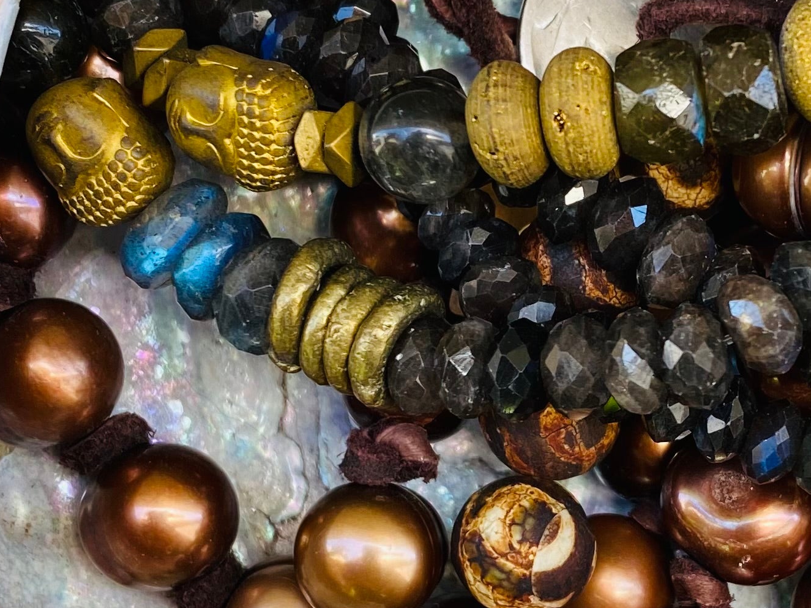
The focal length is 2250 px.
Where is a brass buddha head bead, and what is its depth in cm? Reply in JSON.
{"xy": [97, 149], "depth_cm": 15.7}
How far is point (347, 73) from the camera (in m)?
0.162
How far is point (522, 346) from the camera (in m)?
0.155
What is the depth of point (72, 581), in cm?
16.6
